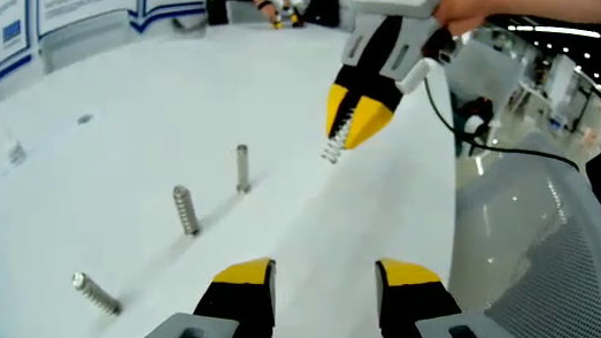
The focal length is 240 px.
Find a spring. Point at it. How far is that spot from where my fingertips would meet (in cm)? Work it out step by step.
Where the fingertips would meet: at (328, 261), depth ≈ 11.6 cm
Spring: at (336, 144), depth ≈ 21.3 cm
Ahead = object depth - fingertip depth = 21.3 - 11.6 = 9.7 cm
Right of the fingertips ≈ 0.9 cm
Down from the fingertips ≈ -6.1 cm
Straight-line distance = √(ahead² + right² + down²) = √(9.7² + 0.9² + (-6.1)²) = 11.5 cm
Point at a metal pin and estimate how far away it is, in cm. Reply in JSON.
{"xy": [183, 199], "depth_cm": 17.1}
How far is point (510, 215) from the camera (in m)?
0.23
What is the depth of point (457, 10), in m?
0.18
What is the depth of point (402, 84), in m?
0.18
